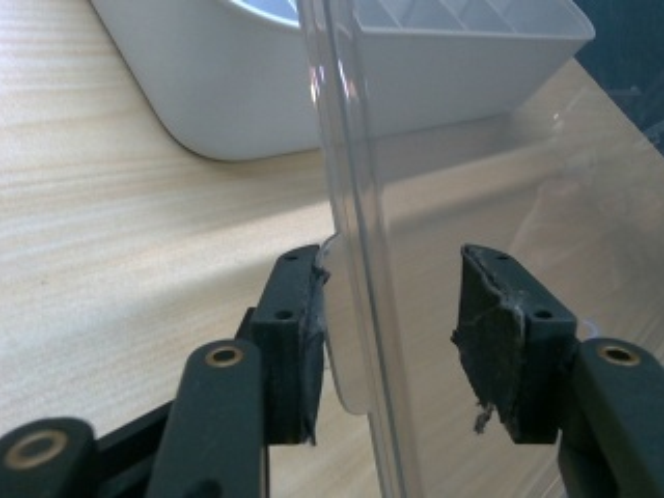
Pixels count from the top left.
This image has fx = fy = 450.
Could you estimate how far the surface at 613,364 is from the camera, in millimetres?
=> It's about 64 millimetres away.
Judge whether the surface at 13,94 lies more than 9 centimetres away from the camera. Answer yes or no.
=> Yes.
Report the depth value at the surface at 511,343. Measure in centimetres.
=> Roughly 7.5 centimetres.
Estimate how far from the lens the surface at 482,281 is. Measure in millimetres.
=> It's about 87 millimetres away.
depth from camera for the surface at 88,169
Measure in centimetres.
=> 17.9 centimetres from the camera.
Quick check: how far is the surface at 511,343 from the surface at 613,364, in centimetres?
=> They're about 1.6 centimetres apart.
